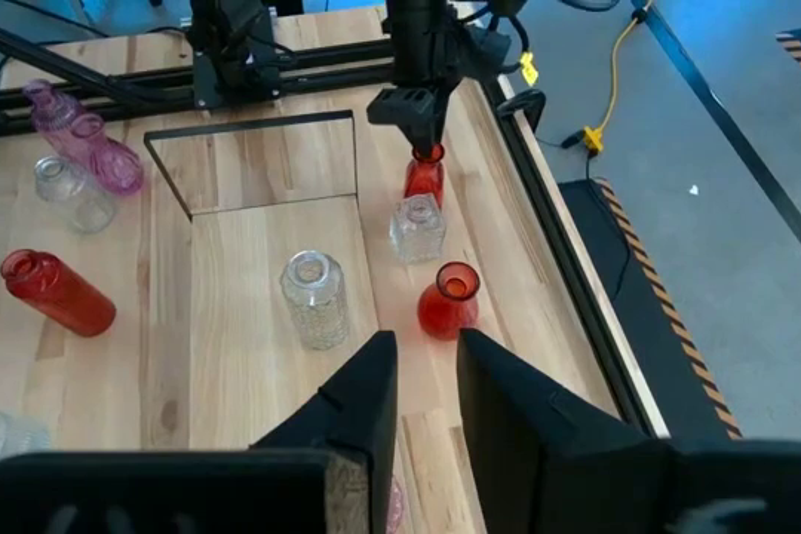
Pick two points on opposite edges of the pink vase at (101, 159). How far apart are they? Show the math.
Real size ≈ 4.9 cm
Endpoints: (90, 170), (119, 142)
Size in the image = √((119 - 90)² + (170 - 142)²) = 40 px
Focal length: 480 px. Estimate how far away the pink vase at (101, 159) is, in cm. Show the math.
Distance from the camera = focal length × real size / size in the image = 480 × 4.9 / 40 = 58.8 cm
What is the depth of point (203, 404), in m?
0.474
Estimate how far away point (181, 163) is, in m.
0.667
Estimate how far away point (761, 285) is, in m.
1.563
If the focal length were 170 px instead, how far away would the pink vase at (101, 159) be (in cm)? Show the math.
Distance from the camera = focal length × real size / size in the image = 170 × 4.9 / 40 = 20.8 cm
